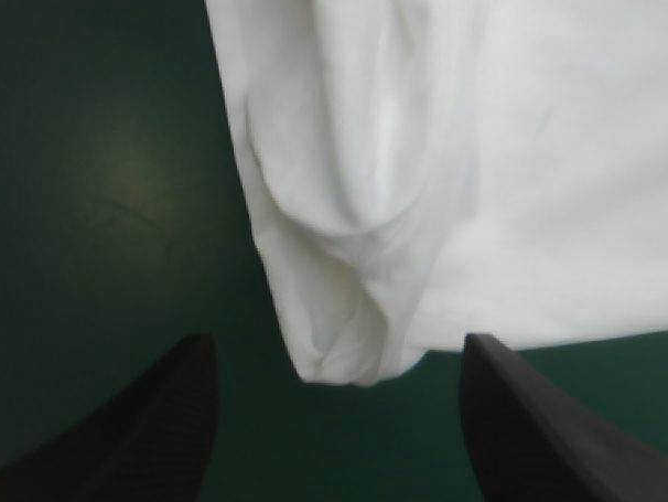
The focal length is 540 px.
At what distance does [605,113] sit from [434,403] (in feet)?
0.409

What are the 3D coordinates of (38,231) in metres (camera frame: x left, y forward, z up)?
(0.112, 0.208, 0.008)

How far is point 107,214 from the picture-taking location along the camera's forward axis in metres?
0.204

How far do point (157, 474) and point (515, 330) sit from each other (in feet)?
0.485

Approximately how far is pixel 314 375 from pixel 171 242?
0.074m

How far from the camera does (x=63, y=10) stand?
0.598 ft

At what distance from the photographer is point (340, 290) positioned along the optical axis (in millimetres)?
202

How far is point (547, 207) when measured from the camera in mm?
190

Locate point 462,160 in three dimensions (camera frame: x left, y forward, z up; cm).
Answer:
(-4.4, 18.5, 3.1)

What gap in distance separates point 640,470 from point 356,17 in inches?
5.77

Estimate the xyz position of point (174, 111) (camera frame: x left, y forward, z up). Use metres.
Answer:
(0.056, 0.190, 0.049)

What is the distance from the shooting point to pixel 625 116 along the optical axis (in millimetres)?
179

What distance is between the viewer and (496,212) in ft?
0.627

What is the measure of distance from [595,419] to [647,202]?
0.131 meters

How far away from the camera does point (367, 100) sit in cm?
17.8

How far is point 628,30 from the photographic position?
17.1cm

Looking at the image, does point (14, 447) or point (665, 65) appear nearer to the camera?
point (665, 65)

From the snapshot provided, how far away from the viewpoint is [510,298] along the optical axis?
19.9 cm

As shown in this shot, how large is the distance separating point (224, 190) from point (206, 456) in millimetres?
107
